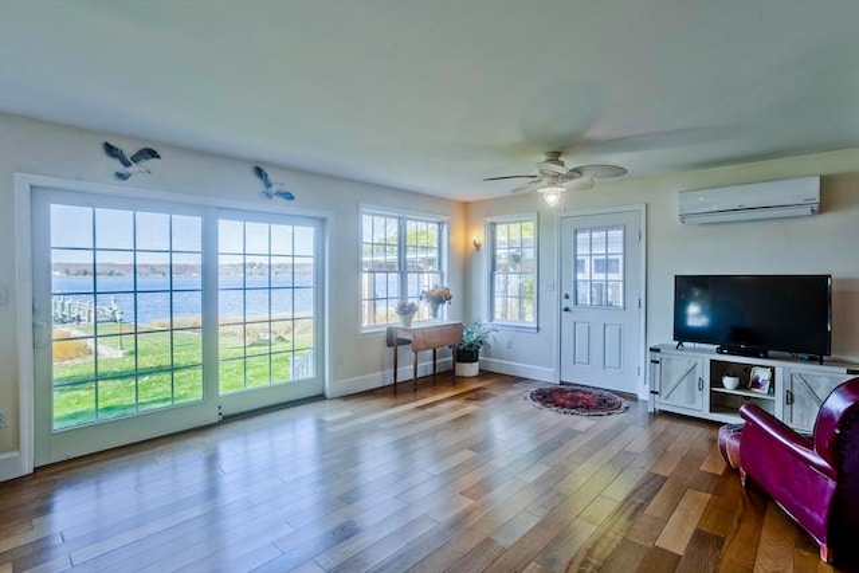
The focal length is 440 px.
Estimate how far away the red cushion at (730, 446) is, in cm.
304.3
